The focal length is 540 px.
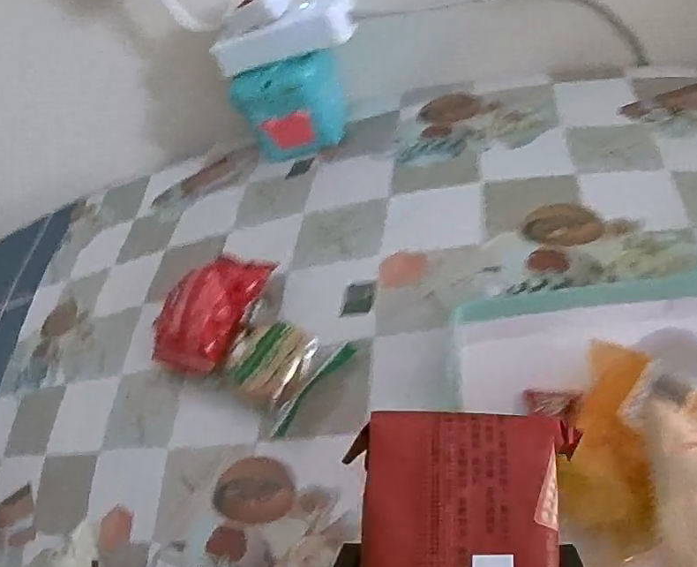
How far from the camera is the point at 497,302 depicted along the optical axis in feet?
0.85

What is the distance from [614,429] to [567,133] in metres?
0.27

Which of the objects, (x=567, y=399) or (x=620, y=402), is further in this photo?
(x=567, y=399)

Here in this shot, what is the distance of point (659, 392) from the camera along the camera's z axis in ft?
0.60

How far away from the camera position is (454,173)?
15.07 inches

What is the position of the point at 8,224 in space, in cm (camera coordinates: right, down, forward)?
(-46.7, -10.9, 64.2)

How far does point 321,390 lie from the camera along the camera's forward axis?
29.9 cm

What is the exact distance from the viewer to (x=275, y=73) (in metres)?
0.41

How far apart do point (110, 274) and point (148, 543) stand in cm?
26.4

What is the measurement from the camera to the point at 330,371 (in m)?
0.30

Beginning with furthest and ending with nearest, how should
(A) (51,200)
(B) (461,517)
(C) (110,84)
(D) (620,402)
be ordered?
1. (A) (51,200)
2. (C) (110,84)
3. (D) (620,402)
4. (B) (461,517)

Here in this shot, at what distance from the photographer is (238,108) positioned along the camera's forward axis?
431mm

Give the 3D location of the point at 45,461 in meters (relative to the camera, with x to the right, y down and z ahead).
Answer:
(-0.235, 0.116, 0.351)

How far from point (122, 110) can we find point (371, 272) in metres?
0.36

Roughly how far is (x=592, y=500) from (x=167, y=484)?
0.788 feet

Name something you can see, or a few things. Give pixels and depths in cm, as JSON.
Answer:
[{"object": "red bag", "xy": [209, 317], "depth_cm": 32.1}, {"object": "red packet", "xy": [460, 562], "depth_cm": 9.0}, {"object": "orange bag", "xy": [610, 445], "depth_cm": 17.1}, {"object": "white power strip", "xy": [282, 23], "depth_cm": 38.4}, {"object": "teal box", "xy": [288, 96], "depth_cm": 41.5}, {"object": "green-striped biscuit packet", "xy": [273, 363], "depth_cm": 29.8}]

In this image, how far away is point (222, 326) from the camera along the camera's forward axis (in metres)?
0.32

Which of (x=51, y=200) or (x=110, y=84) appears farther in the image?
(x=51, y=200)
